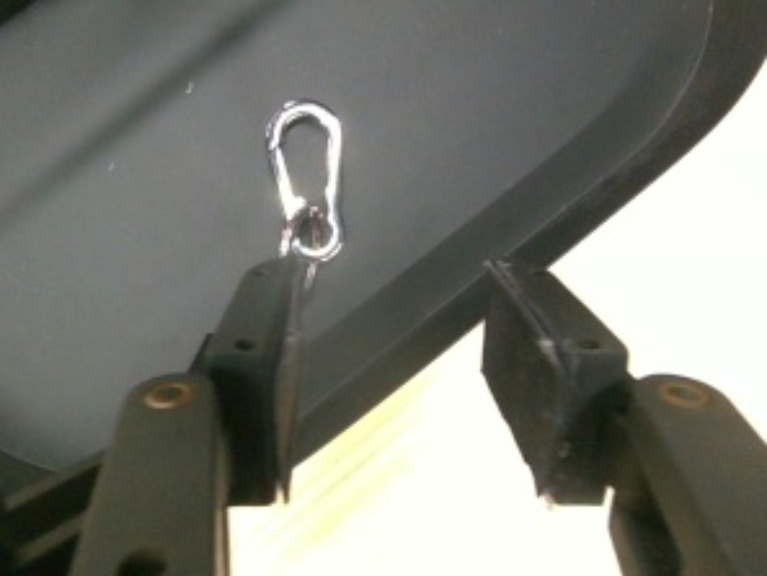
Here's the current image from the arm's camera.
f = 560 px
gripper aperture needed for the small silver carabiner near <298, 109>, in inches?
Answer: 0.7 in
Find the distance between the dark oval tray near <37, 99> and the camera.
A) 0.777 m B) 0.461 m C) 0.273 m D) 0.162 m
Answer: D
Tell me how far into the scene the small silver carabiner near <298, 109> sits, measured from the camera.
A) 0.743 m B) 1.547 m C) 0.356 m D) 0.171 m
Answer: D
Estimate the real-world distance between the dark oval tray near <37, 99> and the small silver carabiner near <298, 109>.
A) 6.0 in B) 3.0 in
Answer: B
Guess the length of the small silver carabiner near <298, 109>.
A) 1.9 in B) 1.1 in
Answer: A
